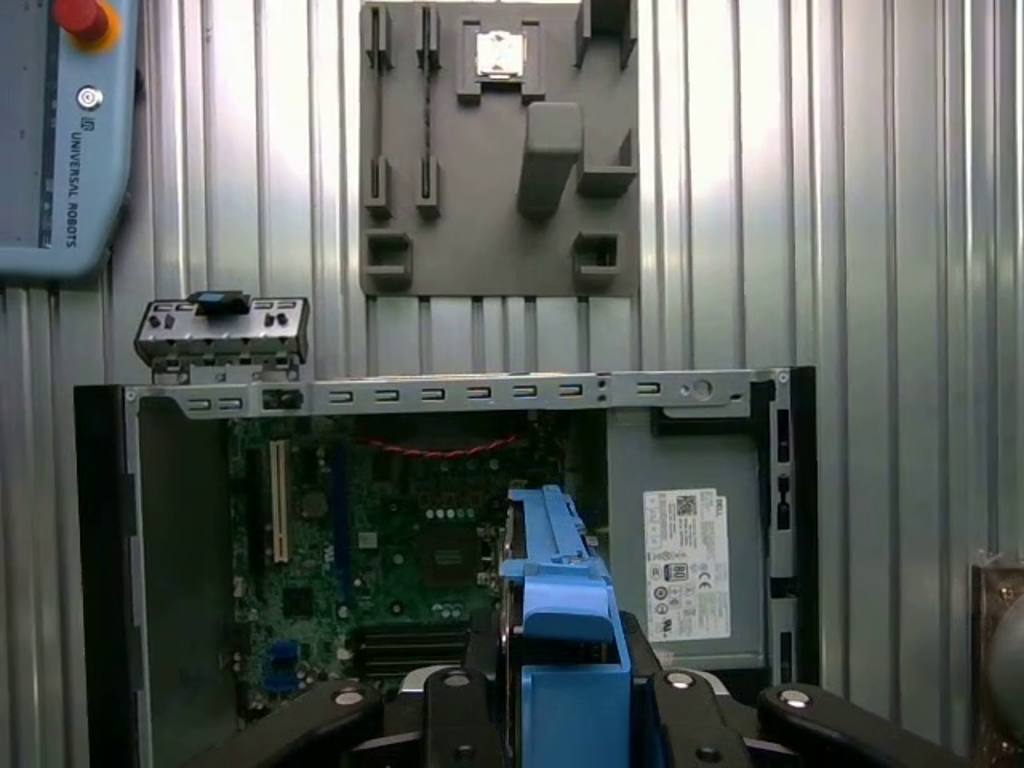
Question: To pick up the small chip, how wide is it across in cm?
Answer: 3.3 centimetres.

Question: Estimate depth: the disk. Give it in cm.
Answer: 12.5 centimetres.

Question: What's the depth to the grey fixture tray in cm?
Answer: 46.3 centimetres.

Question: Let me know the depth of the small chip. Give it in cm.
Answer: 45.2 centimetres.

